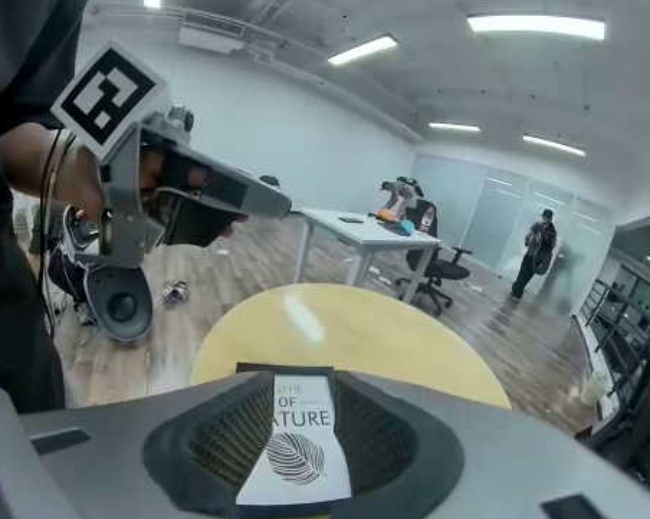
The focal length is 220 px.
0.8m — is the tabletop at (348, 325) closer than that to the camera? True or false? True.
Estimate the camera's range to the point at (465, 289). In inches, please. It's about 117.3in away.
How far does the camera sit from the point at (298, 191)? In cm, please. 470.6cm, roughly.
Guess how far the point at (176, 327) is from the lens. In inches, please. Somewhere near 45.5in.
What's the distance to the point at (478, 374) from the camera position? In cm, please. About 39.4cm.
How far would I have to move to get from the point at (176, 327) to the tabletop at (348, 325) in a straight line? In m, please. I'd say 1.235m.
